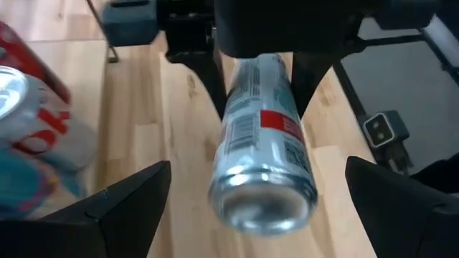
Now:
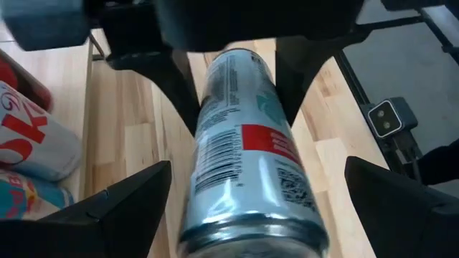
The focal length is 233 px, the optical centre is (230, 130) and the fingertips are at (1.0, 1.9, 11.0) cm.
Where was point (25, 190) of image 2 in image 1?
[47, 178]
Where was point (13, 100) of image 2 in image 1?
[46, 95]
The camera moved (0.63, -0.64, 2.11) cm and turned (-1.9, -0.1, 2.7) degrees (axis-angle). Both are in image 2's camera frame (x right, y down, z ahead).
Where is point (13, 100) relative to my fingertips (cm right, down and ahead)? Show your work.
In image 1: (46, 95)
Lens distortion: small
Corrected for the turn = (46, 95) rotated by (1.9, 0.1, -2.7) degrees = (44, 96)
Parallax in x = 44 − 13 = 31 px
Pixels from centre = 44 − 230 = -186 px
Depth = (focal length × move right − pixels from centre × move ahead) / parallax = (233 × 0.63 − (-186) × 2.11) / 31 = (146.79 − (-392.46)) / 31 = 539.25 / 31 = 17.4 cm
Right of the camera ≈ -16.5 cm
Down from the camera ≈ -2.3 cm
From the fingertips = (right, down, depth) − fingertips = (-16.5, -2.3, 17.4) − (1.0, 1.9, 11.0) = (-17.5, -4.2, 6.4) cm
Between the fingers? no
